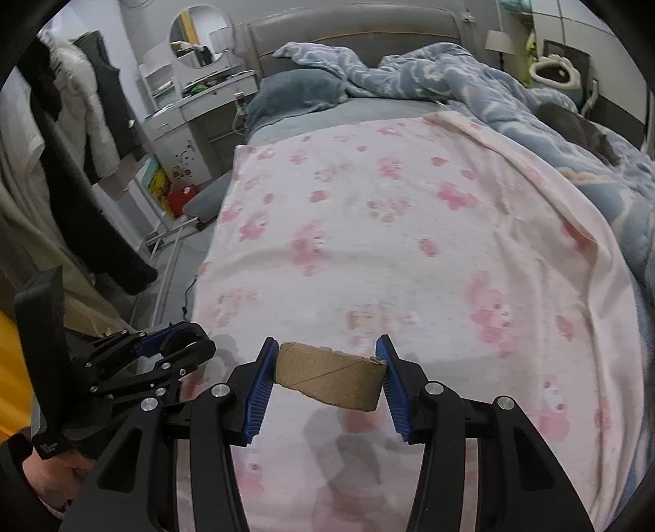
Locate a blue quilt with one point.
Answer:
(470,77)

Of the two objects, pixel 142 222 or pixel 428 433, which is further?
pixel 142 222

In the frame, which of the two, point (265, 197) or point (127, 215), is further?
point (127, 215)

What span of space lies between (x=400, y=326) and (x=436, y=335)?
3.0 centimetres

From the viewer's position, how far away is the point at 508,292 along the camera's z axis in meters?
0.180

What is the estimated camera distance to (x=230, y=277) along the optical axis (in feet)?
0.913

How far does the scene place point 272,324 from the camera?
21.8 cm

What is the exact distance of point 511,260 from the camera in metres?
0.186

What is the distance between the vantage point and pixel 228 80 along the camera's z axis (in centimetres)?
103.8

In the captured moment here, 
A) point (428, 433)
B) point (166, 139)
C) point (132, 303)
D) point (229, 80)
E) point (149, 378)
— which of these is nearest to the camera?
point (428, 433)

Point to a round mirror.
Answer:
(201, 37)

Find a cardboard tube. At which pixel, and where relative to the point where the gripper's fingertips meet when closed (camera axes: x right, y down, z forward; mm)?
(329,380), offset (0, 2, -42)

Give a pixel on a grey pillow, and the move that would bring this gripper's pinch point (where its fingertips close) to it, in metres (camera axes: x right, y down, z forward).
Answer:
(298,95), offset (-0.107, -0.710, 0.633)

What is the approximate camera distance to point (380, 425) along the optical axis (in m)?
0.144

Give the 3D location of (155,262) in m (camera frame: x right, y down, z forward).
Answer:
(-0.913, -0.070, 1.119)

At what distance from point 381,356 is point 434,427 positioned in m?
0.052

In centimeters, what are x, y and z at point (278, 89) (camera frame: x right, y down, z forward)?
(-18.6, -72.1, 76.1)

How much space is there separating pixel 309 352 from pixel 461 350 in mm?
133

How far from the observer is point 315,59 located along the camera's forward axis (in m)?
0.833

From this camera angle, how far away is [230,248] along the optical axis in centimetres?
31.5

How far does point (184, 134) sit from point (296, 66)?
2.594 ft
